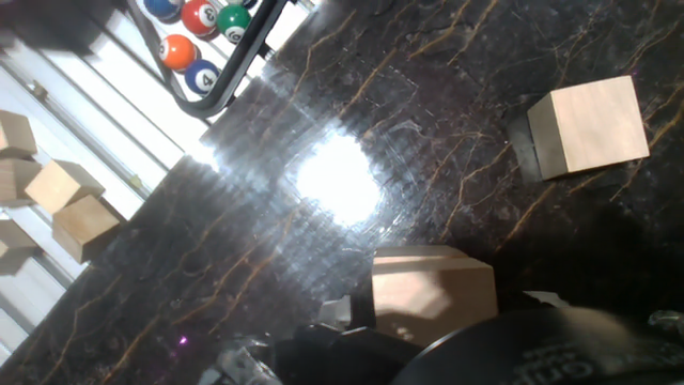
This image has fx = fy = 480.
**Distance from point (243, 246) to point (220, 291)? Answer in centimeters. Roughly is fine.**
About 4 centimeters apart.

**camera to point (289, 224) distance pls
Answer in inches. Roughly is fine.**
It's roughly 14 inches from the lens.

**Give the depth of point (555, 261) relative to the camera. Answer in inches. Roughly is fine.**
The camera is 13 inches from point (555, 261).

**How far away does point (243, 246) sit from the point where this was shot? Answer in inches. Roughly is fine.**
Point (243, 246) sits about 14 inches away.

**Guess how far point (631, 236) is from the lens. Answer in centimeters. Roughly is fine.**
I'd say 33 centimeters.

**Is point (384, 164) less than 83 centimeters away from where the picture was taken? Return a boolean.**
true

